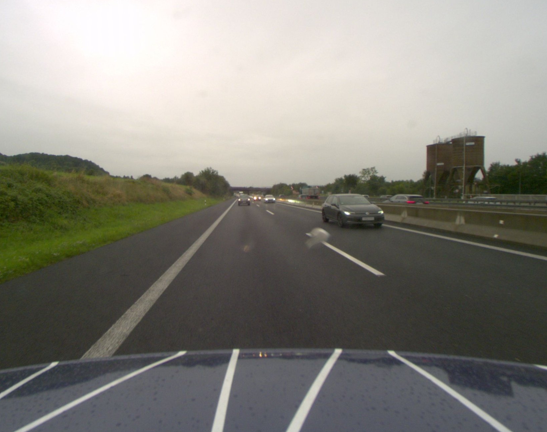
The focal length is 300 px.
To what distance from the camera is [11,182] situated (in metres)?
13.0

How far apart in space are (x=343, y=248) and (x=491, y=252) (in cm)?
359

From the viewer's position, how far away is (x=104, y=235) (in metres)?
11.3

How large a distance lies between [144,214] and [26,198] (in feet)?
31.9

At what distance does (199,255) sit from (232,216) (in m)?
14.2

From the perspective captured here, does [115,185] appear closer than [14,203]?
No

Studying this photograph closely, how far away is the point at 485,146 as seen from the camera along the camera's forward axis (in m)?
75.9

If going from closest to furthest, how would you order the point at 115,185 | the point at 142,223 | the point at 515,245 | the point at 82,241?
the point at 515,245, the point at 82,241, the point at 142,223, the point at 115,185

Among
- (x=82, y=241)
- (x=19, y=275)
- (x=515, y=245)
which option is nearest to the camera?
(x=19, y=275)

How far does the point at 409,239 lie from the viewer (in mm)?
10856

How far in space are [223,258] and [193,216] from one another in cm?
1620

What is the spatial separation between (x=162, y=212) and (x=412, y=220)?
70.9 ft

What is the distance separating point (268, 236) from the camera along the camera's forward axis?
1186cm

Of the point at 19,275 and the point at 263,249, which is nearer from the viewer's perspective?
the point at 19,275

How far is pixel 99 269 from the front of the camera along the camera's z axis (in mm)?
6827

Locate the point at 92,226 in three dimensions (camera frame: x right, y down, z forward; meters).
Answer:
(-9.18, 0.55, 14.23)

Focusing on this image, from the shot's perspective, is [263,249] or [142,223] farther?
[142,223]

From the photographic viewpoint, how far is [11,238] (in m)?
9.37

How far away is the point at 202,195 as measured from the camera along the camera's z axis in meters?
68.1

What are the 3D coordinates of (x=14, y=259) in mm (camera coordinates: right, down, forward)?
(-6361, 1074, 6743)

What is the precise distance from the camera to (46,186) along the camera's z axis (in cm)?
1505

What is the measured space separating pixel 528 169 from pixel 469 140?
61.0 ft

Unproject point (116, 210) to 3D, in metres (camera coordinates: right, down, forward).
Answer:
(-10.80, -0.36, 19.39)
